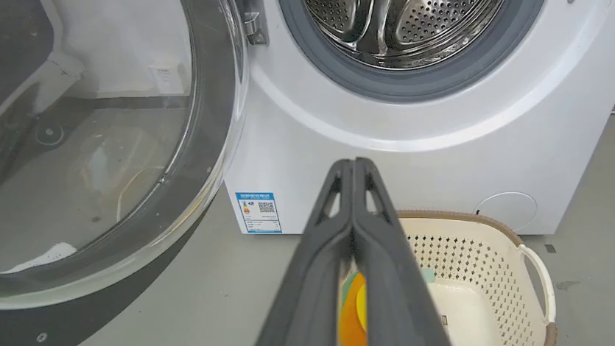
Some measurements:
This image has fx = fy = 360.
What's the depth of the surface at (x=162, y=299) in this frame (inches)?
27.4in
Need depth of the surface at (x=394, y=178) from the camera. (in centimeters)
58.9cm
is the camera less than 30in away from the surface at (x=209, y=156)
Yes
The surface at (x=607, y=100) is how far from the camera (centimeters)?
44.2cm
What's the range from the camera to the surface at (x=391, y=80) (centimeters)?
51.8cm
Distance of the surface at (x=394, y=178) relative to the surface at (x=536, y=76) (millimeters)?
264mm
